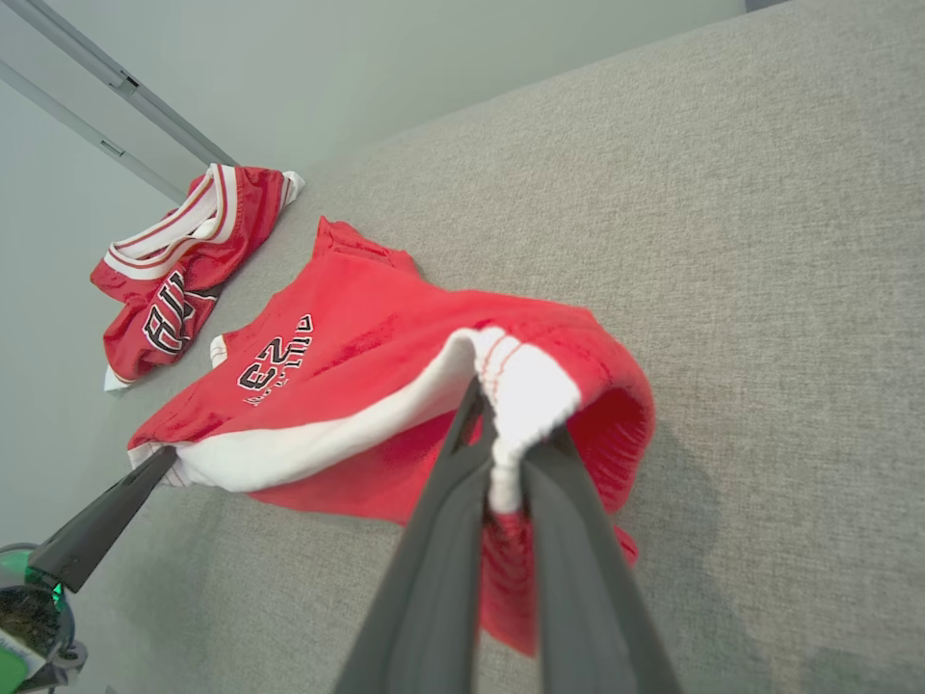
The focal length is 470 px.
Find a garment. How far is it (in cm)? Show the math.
Pixel: (163, 271)
Edge pixels: (106, 355), (243, 167)
Size in pixels = √((243 - 106)² + (355 - 167)²) = 233 px
Real size ≈ 21.3 cm
Distance = focal length × real size / size in pixels = 470 × 21.3 / 233 = 43.0 cm
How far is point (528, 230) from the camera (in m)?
0.25
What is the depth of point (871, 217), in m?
0.16
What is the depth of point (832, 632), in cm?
12.3
